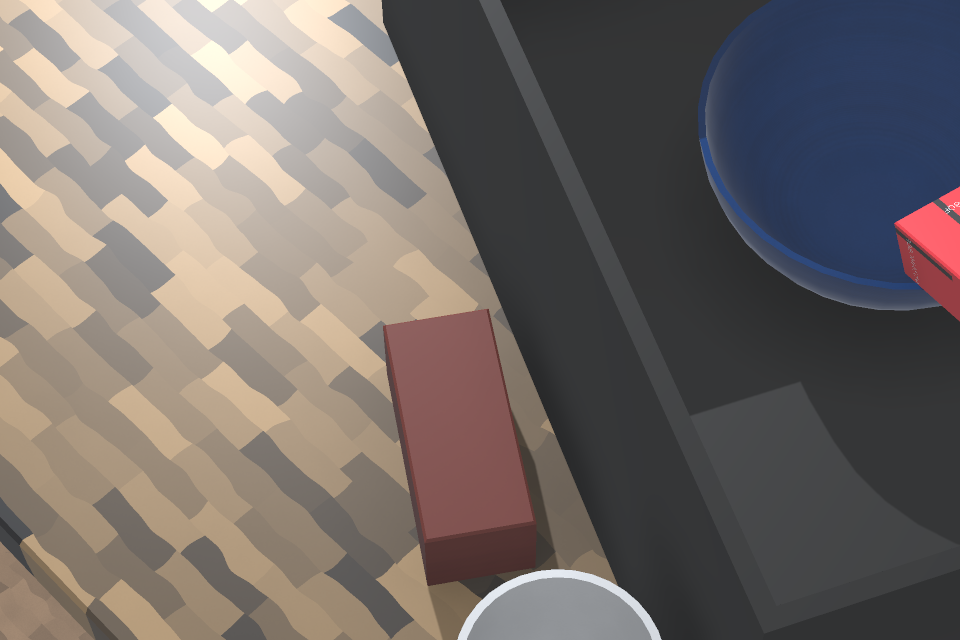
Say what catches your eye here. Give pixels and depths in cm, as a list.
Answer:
- block (459, 447): 86.1 cm

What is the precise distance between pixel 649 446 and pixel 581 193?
0.291 feet

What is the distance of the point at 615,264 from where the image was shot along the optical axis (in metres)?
0.748

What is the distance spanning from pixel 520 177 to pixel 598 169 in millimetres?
151

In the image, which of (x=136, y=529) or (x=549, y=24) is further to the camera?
(x=549, y=24)

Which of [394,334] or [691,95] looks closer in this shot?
[394,334]

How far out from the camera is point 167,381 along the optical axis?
0.923 meters

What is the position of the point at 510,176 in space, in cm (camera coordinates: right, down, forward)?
(1.1, -5.4, 84.5)

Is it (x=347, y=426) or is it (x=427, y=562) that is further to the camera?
(x=347, y=426)

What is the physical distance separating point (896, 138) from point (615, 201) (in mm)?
126

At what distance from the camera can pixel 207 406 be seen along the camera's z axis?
0.917 m

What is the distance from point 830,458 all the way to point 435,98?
22.4 cm

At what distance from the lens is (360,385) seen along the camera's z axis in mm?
921

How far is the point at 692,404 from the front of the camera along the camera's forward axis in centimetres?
91.1

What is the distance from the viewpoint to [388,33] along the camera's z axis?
1017mm

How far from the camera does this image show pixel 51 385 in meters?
0.922

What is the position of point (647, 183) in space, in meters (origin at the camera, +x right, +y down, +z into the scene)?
(0.072, -0.059, 0.970)

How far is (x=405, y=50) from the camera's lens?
98.6cm
